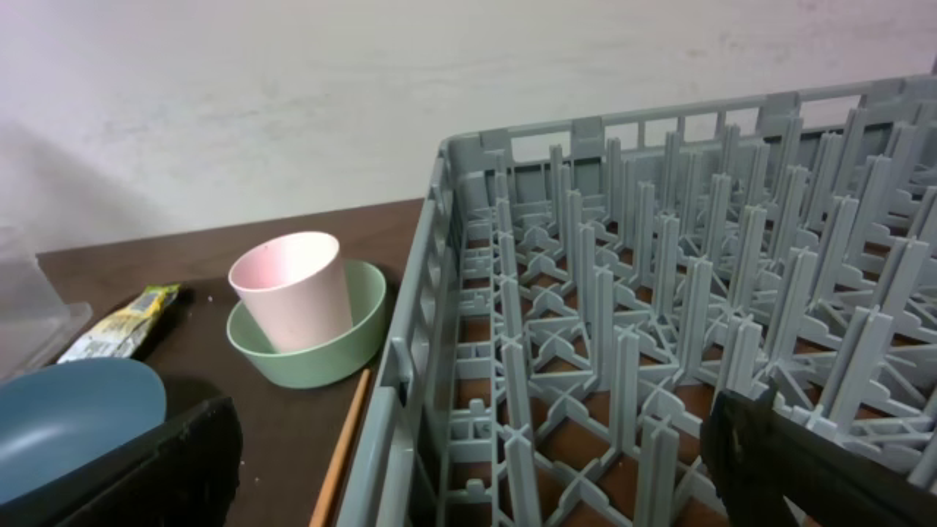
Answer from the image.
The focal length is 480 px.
How far does the pink cup @ (295, 256) sit to either side of the jaws? I need it in cm. A rough figure will do.
=> Left by 13cm
Robot, how far forward along the gripper's pointing direction is the pink cup @ (295, 256) from your fingertips? I need it in cm. A rough figure will do.
=> 25cm
Is the green bowl @ (308, 368) left or right of the gripper, and by how much? I need it in cm. A rough figure will do.
=> Left by 11cm
What is the remaining forward travel for the fingers to reach the green bowl @ (308, 368)? I need it in cm. A rough figure will do.
=> 19cm
